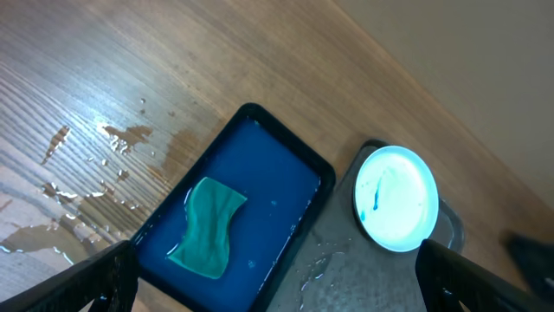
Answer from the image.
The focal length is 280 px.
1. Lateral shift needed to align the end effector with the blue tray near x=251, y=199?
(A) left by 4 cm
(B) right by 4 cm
A
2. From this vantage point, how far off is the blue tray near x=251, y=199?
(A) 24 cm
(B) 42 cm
B
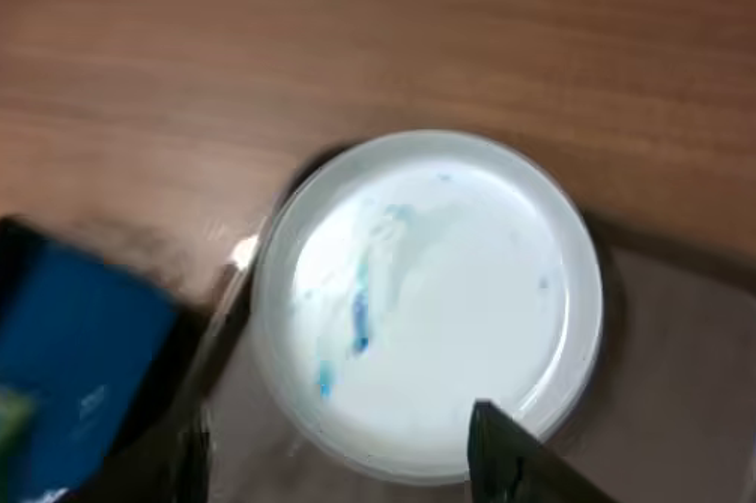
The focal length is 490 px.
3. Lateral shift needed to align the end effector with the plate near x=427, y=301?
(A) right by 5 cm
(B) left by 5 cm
A
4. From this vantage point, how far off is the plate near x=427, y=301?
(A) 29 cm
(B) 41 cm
A
